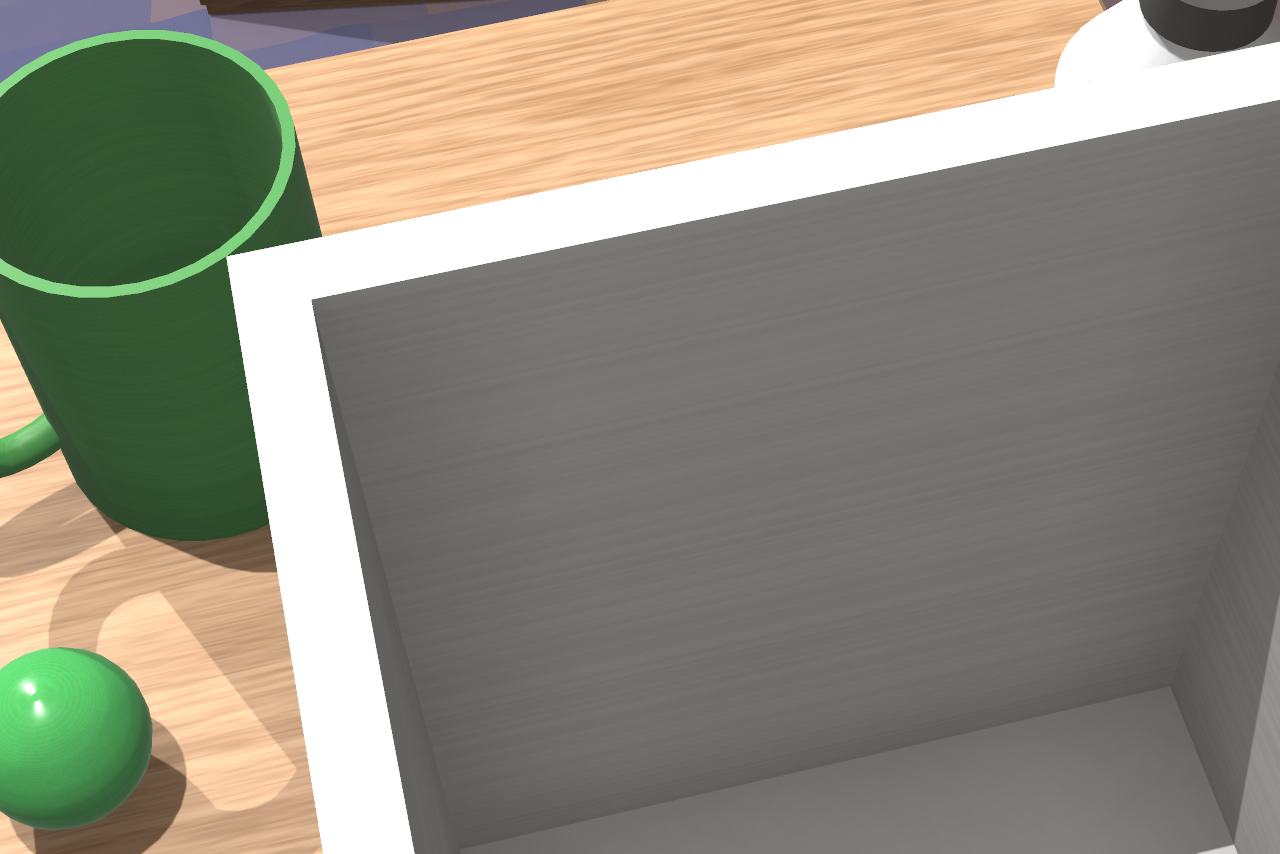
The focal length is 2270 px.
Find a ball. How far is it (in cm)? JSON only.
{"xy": [69, 738], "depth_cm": 51.7}
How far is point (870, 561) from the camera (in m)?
0.467
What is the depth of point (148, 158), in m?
0.581
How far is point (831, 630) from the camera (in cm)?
48.8
